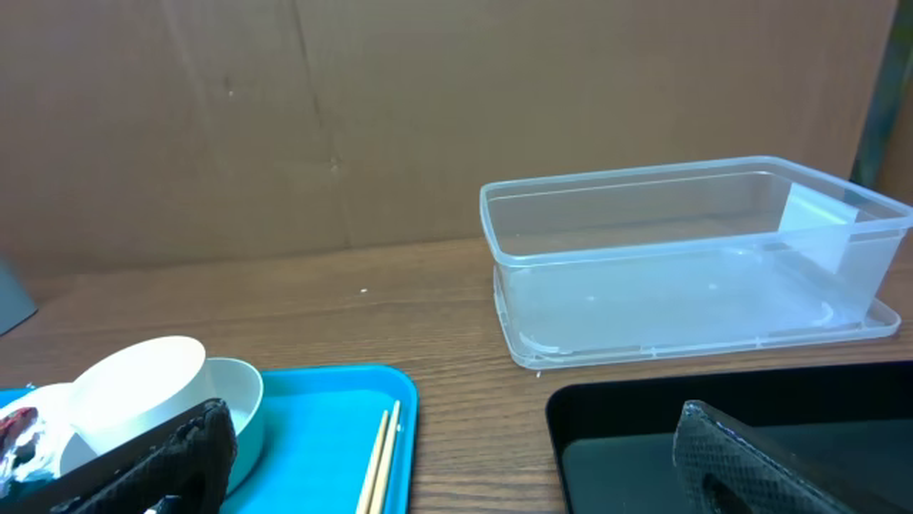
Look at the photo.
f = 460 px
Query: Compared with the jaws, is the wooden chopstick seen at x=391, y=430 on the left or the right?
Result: Left, judging by the image.
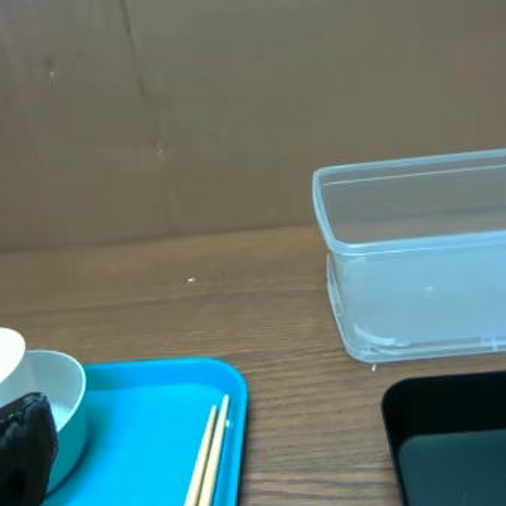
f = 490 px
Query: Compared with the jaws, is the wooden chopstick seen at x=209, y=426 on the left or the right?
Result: Left, judging by the image.
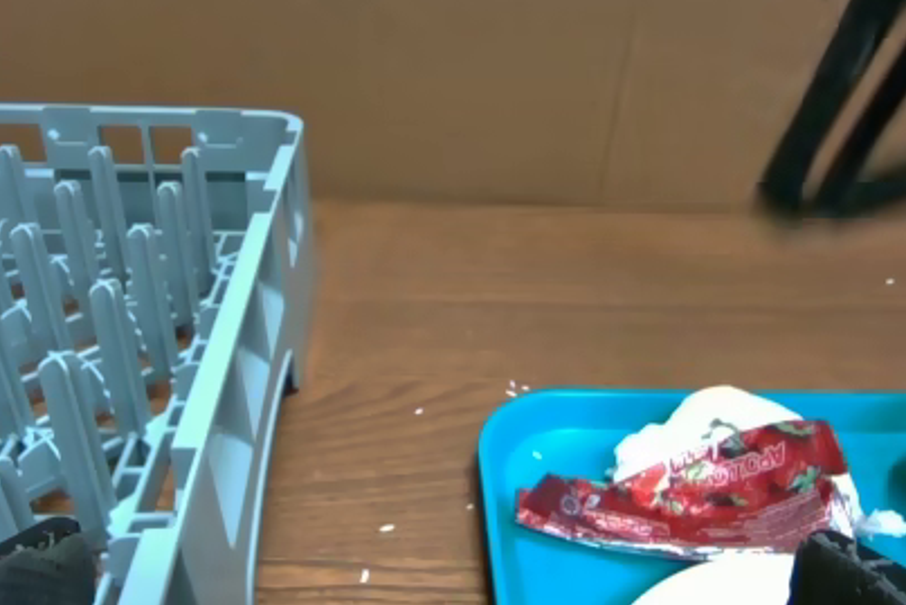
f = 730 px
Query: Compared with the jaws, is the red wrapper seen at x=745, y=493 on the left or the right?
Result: Right, judging by the image.
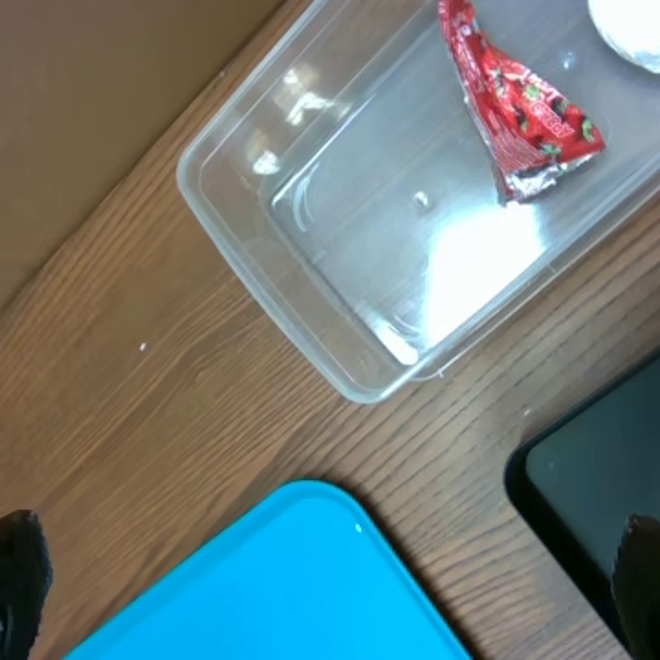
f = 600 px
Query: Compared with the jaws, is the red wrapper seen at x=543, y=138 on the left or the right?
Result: Right, judging by the image.
